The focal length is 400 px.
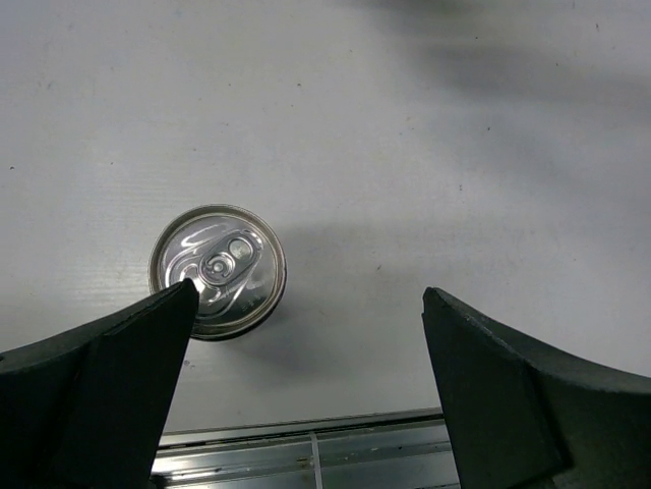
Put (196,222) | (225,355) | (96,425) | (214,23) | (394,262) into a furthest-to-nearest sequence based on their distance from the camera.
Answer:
(214,23) → (394,262) → (225,355) → (196,222) → (96,425)

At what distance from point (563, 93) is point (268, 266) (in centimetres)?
39.2

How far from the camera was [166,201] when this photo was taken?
0.313 meters

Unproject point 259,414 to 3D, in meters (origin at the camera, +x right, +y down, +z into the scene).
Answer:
(-0.046, 0.119, 0.282)

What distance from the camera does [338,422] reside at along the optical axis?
0.288m

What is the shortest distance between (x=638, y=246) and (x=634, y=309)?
0.202 ft

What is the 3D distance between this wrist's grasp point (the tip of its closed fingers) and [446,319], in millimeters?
52

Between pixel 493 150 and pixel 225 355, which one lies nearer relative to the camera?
pixel 225 355

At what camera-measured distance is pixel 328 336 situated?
303 millimetres

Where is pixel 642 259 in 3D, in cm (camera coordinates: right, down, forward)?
(29.5, 1.1, 36.4)

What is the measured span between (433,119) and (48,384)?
0.365 metres

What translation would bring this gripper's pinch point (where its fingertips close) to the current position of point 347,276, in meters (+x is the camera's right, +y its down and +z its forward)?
(0.024, 0.006, 0.169)

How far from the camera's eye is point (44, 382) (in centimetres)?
7.1

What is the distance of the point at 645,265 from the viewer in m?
0.363

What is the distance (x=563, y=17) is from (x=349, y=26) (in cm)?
24.4

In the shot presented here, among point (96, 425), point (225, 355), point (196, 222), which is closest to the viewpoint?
point (96, 425)

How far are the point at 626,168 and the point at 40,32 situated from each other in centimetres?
55.4

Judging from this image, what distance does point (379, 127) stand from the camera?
0.360 meters

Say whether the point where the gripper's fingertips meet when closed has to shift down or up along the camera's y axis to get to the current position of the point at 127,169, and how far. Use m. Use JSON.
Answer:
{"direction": "up", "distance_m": 0.079}

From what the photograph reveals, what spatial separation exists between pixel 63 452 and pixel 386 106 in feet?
1.159

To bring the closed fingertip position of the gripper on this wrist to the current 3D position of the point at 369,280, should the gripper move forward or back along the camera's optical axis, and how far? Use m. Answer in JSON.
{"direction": "forward", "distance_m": 0.170}

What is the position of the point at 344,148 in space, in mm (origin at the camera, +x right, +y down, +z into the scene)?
(18, -86, 349)

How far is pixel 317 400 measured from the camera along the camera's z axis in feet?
0.951

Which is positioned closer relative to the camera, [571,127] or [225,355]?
[225,355]

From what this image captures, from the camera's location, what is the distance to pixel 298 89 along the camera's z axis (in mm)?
358

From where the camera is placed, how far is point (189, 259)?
0.164m
